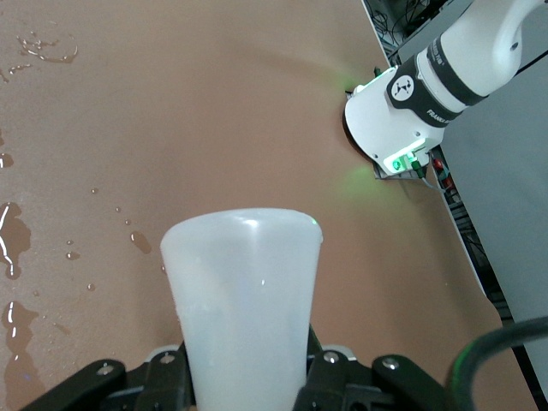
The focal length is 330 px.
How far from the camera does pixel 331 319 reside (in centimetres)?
42.0

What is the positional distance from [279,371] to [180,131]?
33.9cm

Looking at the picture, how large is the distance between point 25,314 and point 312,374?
0.261 metres

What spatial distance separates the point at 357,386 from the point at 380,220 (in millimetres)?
469

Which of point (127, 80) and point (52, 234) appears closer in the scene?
point (52, 234)

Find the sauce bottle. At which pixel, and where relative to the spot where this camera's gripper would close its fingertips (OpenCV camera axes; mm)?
[244, 300], offset (0, -26, -45)

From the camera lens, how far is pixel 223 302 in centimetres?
11.8

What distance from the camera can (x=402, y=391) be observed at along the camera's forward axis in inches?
3.78

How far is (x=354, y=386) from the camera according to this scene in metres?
0.105

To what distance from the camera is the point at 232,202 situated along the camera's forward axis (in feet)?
1.322

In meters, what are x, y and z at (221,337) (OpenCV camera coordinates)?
(-0.020, 0.047, 0.118)

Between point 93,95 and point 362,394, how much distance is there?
0.384m

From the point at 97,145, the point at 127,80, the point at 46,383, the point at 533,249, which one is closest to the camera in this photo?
the point at 46,383

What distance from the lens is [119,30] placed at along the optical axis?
40.5 cm

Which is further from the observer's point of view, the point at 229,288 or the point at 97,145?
the point at 97,145

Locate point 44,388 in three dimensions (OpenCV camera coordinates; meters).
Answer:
(-0.175, 0.137, 0.248)

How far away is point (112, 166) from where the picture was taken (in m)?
0.339

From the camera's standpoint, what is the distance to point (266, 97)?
507 millimetres
